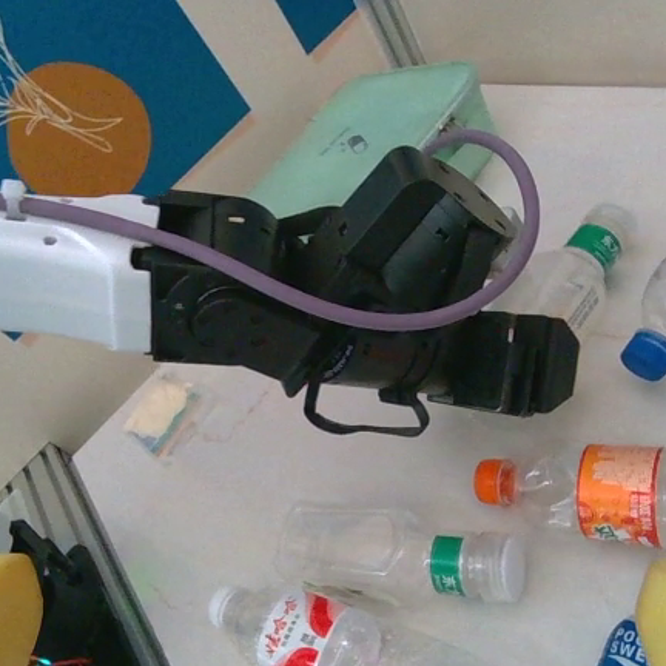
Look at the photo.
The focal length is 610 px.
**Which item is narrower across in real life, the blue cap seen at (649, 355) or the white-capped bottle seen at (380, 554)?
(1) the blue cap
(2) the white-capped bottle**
(1)

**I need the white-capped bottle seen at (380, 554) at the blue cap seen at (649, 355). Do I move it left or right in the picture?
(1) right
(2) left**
(1)

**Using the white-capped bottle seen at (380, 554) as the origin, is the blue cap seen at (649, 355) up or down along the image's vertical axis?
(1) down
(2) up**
(2)

